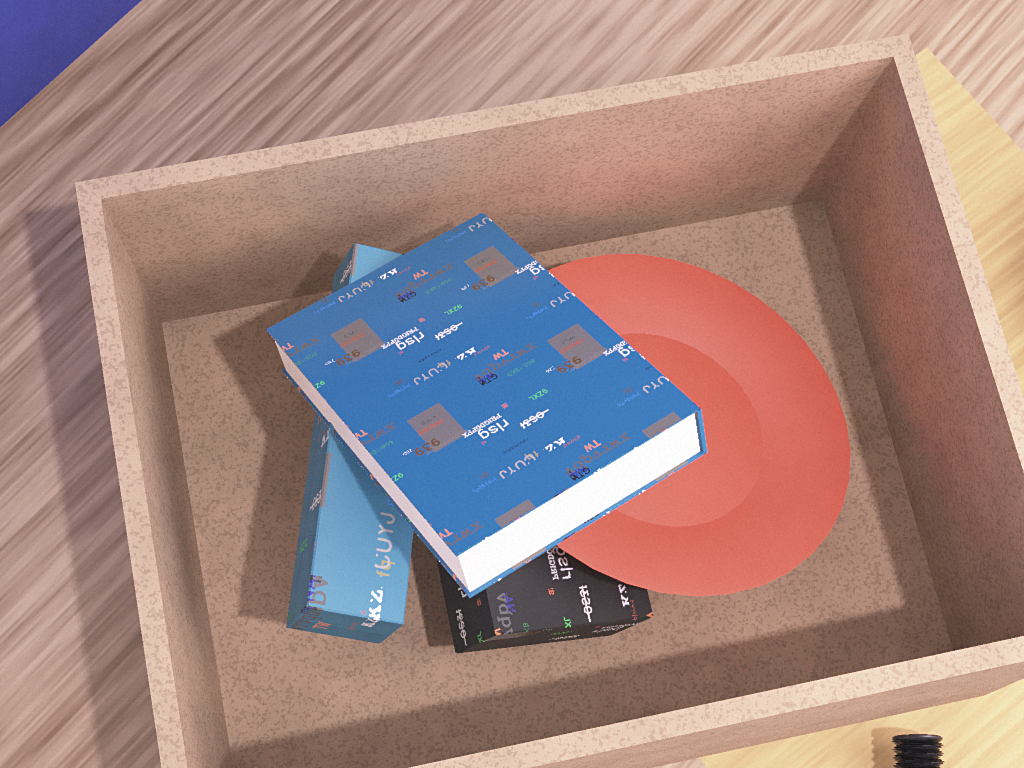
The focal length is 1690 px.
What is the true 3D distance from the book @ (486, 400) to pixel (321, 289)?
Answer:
22.7 centimeters.
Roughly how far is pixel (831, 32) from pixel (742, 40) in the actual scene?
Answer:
5.4 centimeters.
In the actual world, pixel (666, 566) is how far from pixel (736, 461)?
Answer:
8.4 centimeters.
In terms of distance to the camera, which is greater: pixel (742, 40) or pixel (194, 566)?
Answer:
Pixel (742, 40).
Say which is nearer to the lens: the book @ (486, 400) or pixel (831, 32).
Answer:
The book @ (486, 400).
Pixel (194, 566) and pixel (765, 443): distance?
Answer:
30.2 centimeters.
